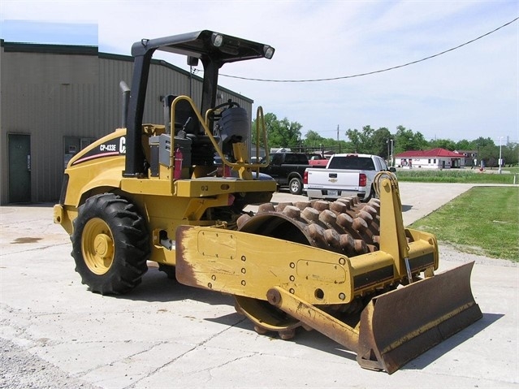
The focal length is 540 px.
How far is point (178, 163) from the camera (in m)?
5.98
